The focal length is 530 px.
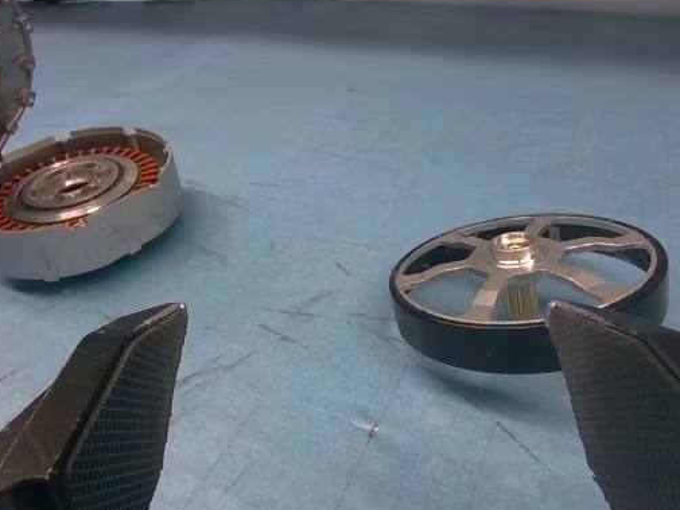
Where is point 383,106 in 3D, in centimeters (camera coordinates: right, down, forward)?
(3.0, -10.4, 37.5)

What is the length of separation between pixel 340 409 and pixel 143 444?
0.102 m

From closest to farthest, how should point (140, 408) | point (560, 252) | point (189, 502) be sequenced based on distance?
point (140, 408), point (189, 502), point (560, 252)

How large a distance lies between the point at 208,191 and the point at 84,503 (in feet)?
0.809

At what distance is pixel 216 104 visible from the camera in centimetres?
40.0

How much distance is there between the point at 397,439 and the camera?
0.162 metres

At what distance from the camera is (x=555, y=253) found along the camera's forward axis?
0.193 meters

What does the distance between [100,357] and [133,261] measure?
0.605ft

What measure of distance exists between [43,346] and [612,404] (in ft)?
0.661

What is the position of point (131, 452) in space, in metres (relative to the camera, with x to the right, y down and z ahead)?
(-0.030, 0.028, 0.073)

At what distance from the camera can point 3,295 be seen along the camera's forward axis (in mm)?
232

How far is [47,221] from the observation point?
0.218 meters

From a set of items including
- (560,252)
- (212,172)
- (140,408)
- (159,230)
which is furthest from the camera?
(212,172)

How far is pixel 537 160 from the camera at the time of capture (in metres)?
0.297

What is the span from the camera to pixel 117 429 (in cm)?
6.9

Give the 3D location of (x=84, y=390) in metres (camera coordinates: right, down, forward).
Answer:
(-0.033, 0.018, 0.067)

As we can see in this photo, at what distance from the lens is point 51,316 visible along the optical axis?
0.218 meters

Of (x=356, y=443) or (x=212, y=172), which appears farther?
(x=212, y=172)

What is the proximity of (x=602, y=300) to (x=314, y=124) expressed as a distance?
236 mm

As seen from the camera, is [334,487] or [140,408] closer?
[140,408]

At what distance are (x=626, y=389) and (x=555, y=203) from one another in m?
0.196

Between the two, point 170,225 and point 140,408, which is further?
point 170,225

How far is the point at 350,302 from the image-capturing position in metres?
0.214
